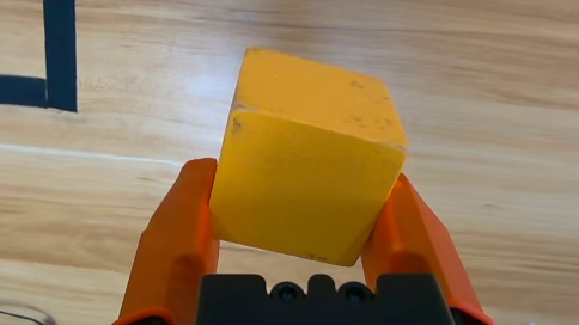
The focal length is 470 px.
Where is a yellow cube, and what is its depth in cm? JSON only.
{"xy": [314, 151], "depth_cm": 11.1}
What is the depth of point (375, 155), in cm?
11.1
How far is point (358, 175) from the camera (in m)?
0.114
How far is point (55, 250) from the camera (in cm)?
34.1
